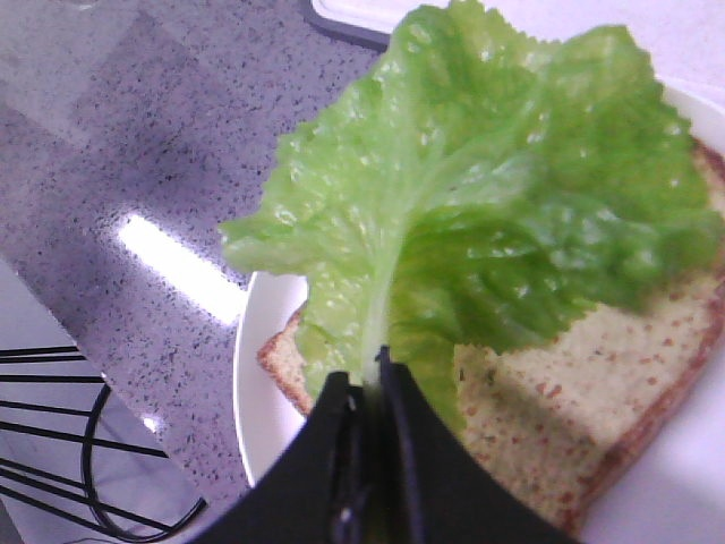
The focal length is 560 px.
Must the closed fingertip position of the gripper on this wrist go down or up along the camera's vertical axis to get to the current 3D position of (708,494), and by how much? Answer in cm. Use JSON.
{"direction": "down", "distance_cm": 2.7}

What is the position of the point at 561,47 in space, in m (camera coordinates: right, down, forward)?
(0.053, -0.055, 0.147)

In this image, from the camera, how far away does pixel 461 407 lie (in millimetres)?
165

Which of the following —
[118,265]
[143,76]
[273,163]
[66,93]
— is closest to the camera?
[273,163]

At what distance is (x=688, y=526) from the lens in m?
0.141

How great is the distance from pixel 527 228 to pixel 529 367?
0.148ft

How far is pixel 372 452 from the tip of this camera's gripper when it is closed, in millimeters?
13

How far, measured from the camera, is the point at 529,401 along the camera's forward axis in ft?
0.514

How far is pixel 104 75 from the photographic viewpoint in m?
0.377

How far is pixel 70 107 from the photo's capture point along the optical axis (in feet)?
1.253

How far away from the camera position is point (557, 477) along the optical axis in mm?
146

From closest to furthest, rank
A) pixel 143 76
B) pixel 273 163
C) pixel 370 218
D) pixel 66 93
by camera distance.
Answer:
pixel 370 218
pixel 273 163
pixel 143 76
pixel 66 93

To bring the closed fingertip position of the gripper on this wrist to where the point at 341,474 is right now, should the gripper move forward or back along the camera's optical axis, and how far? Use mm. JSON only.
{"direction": "back", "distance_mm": 17}

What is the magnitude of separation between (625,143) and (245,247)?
0.349ft

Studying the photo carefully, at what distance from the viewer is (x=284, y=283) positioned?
22.7cm

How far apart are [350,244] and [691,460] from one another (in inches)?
4.15

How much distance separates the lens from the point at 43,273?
324 millimetres

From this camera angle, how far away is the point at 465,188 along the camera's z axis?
0.449ft

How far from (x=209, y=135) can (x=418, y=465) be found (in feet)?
0.860

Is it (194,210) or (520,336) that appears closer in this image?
(520,336)

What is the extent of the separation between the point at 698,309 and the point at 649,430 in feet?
0.111

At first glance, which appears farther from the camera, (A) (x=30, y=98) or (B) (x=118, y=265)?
(A) (x=30, y=98)

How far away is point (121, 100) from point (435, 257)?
29.2 cm

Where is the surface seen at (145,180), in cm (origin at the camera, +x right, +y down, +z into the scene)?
(-11.9, -4.4, 31.4)

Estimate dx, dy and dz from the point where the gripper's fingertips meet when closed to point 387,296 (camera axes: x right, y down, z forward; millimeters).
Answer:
(4, -23, 13)

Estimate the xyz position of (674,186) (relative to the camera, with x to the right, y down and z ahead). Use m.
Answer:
(0.084, -0.019, 0.149)
